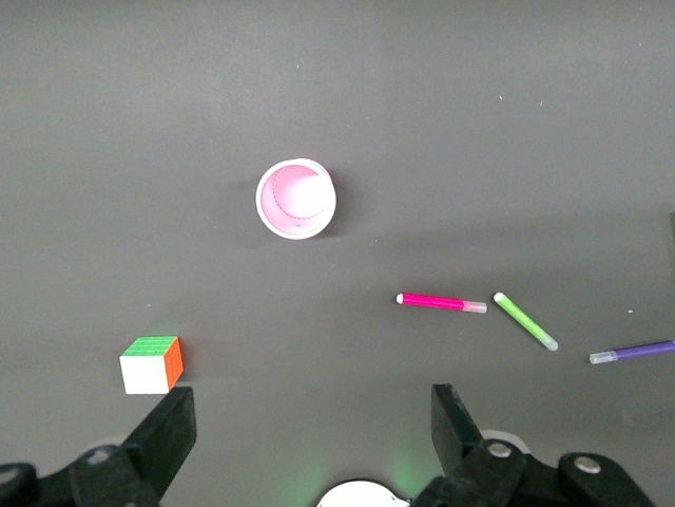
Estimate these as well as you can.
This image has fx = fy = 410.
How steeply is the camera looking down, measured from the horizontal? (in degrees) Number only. 74
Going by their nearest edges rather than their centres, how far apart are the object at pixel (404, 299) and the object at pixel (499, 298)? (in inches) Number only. 0.5
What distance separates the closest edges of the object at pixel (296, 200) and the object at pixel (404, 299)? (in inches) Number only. 6.4
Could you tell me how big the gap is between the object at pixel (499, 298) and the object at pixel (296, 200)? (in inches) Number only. 10.8
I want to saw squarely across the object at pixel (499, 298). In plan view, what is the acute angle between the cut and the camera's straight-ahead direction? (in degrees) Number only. 41
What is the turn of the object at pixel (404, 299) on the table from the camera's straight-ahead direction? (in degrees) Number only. 82
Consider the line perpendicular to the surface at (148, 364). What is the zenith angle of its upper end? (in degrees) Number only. 4
